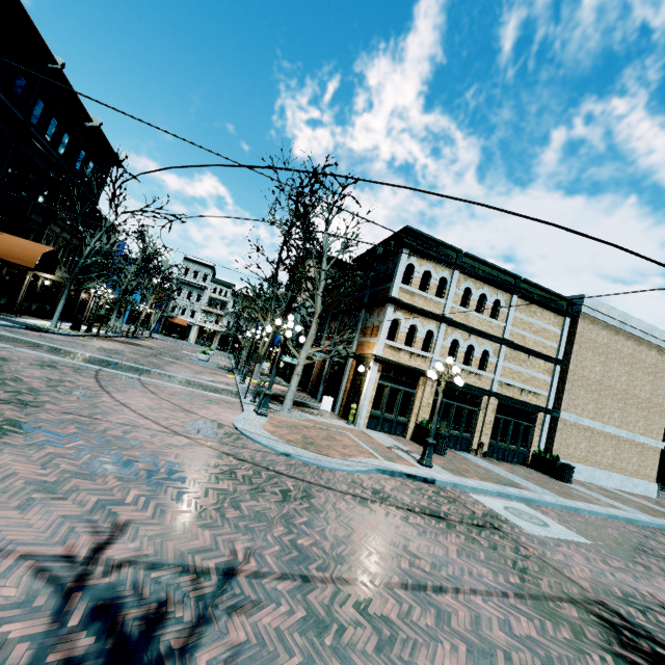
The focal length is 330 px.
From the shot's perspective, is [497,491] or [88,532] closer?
[88,532]

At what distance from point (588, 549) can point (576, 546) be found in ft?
1.06

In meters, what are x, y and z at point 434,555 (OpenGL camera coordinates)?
(1.60, -3.49, -5.20)

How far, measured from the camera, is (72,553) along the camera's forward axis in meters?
3.19

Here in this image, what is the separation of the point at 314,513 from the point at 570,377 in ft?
64.9

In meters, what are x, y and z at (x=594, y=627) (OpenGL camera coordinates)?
(3.51, -3.94, -4.45)

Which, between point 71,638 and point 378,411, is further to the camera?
point 378,411

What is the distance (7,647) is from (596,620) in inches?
260

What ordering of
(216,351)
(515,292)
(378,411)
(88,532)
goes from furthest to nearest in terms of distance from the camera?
(216,351)
(515,292)
(378,411)
(88,532)

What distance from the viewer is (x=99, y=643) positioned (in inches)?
95.1

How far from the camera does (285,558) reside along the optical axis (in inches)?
159

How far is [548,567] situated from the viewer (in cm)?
594

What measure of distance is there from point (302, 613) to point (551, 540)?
6.97 m

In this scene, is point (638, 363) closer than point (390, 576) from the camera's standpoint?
No

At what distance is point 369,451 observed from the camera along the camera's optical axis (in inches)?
426

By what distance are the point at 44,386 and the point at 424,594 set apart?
9518 millimetres

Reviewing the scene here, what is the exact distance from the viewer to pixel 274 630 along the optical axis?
296cm

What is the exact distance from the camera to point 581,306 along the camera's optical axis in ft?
64.3

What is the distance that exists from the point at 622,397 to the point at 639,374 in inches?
81.7

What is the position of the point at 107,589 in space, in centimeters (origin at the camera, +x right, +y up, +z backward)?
(-196, -224, -290)

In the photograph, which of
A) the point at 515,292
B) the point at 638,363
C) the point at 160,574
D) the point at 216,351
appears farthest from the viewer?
the point at 216,351

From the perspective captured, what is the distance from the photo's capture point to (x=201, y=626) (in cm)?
279

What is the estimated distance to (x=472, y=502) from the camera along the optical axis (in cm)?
875
